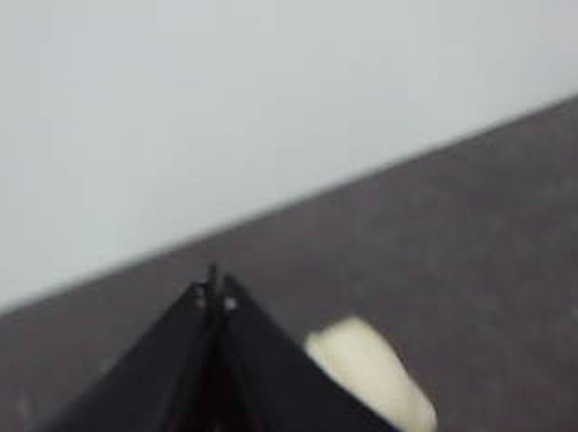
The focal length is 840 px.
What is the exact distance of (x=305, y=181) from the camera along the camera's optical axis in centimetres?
87.1

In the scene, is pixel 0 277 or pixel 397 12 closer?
pixel 0 277

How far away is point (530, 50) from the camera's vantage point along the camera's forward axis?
0.94m

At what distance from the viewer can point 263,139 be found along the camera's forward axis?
2.746 feet

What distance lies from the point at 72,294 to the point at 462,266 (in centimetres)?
35.4

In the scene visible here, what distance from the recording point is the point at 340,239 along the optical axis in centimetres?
76.5

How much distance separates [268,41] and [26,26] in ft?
0.77

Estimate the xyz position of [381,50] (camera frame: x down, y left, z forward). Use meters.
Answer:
(-0.171, -0.096, 0.866)

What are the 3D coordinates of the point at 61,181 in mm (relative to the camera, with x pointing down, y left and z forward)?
(-31, 210, 762)

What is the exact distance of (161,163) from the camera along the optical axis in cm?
79.8

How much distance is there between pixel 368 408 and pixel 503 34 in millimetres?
886

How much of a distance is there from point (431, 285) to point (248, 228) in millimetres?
246

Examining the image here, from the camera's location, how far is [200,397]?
0.11m

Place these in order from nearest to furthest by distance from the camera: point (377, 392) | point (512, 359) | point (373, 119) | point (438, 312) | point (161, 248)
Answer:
point (377, 392) < point (512, 359) < point (438, 312) < point (161, 248) < point (373, 119)

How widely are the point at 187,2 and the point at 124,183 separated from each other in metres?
0.18

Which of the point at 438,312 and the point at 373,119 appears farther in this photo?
the point at 373,119

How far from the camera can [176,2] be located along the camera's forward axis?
75.9 centimetres

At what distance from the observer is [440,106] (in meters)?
0.92

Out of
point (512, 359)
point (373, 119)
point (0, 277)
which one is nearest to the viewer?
point (512, 359)

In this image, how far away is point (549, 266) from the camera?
634 millimetres

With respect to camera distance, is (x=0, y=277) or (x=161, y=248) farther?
(x=161, y=248)

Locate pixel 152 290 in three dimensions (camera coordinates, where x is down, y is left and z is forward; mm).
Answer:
(66, 121, 743)

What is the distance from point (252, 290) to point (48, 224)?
8.27 inches
